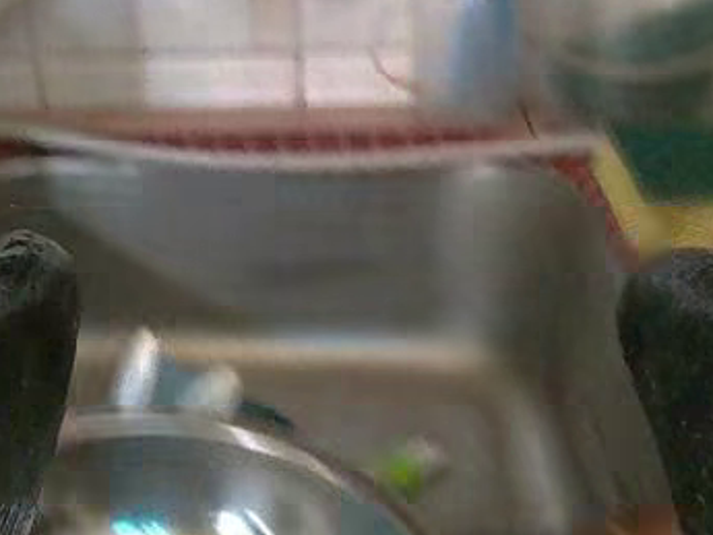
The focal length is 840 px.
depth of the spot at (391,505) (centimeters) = 17.9
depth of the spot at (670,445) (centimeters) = 9.5
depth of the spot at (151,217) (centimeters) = 52.0
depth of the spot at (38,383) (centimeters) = 8.4
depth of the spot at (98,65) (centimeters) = 57.1
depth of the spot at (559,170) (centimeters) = 45.6
